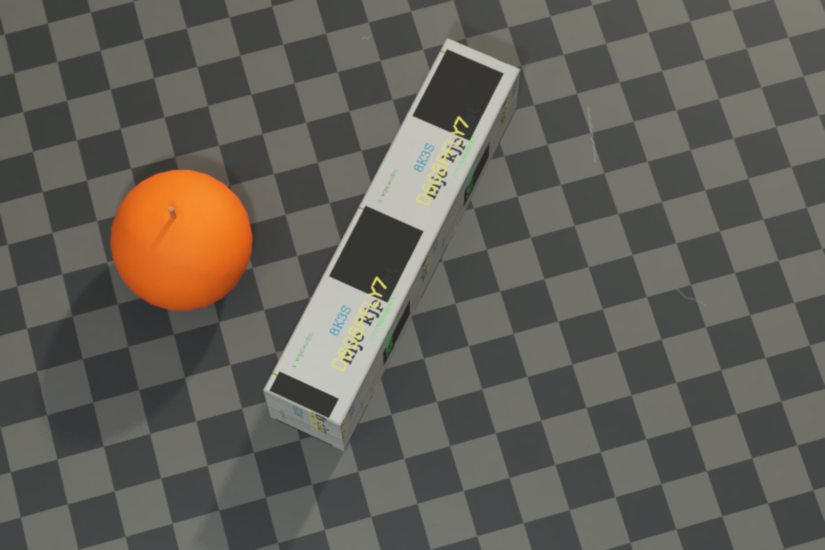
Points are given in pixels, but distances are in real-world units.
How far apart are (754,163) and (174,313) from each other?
285mm

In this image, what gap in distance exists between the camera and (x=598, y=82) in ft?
3.184

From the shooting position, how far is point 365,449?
2.985 ft

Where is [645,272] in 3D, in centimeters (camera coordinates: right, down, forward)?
(10.9, -0.1, 93.8)

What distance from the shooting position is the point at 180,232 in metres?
0.883

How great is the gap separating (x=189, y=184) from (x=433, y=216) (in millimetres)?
110

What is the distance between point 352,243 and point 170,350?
0.340ft

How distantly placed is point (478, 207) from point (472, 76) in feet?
0.215

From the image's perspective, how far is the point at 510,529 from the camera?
0.897 meters

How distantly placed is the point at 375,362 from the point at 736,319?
0.573 feet

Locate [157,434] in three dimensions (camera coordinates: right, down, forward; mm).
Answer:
(-116, 73, 913)

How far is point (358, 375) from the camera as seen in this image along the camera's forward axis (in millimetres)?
874

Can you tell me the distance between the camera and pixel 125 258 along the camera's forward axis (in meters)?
0.892

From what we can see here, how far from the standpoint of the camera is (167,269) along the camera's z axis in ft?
2.902

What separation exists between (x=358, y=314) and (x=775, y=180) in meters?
0.218

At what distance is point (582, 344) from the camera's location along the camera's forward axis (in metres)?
0.926

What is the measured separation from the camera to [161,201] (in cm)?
88.9

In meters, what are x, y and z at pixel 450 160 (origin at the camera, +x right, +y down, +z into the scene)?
(0.017, -0.052, 0.908)
